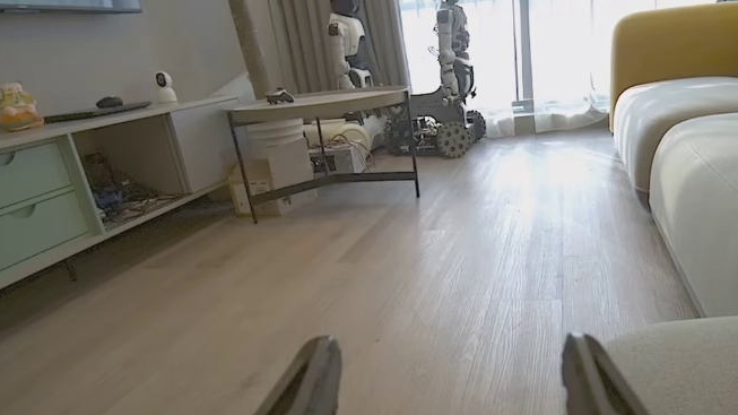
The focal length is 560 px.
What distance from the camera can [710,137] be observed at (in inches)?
48.06

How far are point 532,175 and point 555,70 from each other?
150.0 centimetres

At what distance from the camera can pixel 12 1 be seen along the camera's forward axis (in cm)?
206.9

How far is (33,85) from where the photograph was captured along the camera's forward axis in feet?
7.14

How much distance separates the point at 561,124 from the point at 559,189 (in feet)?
5.04

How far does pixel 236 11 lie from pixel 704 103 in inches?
87.68

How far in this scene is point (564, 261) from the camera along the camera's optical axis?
5.015ft

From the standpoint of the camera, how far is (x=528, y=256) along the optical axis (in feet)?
5.28

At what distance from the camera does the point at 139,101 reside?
263.1 cm

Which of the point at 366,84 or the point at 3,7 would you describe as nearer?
the point at 3,7

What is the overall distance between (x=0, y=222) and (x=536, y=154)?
239.2 centimetres

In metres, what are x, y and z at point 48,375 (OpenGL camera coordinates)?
(-0.748, -0.400, -1.392)

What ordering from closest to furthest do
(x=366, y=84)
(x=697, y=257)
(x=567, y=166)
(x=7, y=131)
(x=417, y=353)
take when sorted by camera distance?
(x=697, y=257), (x=417, y=353), (x=7, y=131), (x=567, y=166), (x=366, y=84)

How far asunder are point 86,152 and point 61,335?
0.97 meters

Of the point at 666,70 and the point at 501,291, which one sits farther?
the point at 666,70

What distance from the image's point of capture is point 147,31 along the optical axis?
2.73 m

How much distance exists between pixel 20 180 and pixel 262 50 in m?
1.68

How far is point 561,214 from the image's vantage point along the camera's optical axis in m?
1.95

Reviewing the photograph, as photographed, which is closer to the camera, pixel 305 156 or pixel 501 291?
pixel 501 291

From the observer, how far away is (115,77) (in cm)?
253.5

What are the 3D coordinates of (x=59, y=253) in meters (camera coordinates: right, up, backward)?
(-0.916, -0.145, -1.806)

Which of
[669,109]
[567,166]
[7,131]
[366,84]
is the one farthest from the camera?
[366,84]

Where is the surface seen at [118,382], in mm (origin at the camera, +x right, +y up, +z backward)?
(-549, -390, -1293)
